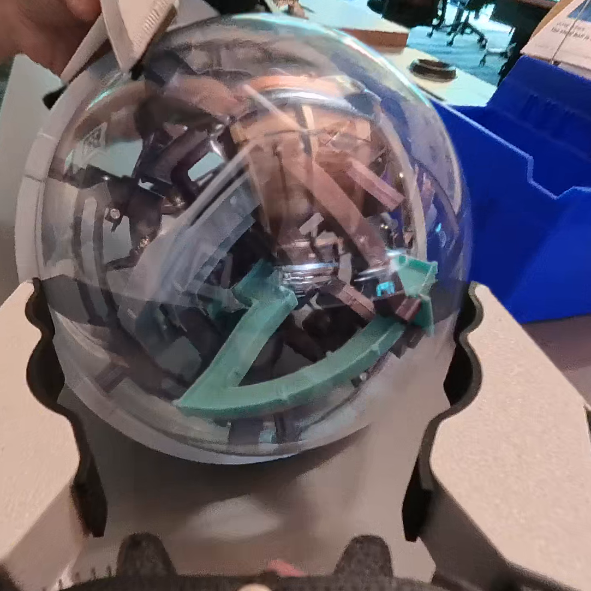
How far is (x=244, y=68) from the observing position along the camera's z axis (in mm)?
123

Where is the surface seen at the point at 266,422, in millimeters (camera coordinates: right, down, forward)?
(-9, 36, 122)

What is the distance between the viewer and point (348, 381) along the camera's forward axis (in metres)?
0.122

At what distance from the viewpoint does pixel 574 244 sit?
0.820 ft

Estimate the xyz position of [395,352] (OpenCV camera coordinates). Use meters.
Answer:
(0.027, 0.016, 0.128)

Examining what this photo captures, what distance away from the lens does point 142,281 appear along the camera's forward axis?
114 millimetres

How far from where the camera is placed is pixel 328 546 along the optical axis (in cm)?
17.0

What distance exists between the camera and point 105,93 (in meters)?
0.126

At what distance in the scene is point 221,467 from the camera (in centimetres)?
18.6

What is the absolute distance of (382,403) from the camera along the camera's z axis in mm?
137

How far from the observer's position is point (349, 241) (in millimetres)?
118

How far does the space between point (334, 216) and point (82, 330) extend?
0.253 ft

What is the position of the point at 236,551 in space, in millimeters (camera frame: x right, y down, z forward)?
(-24, 97, 162)
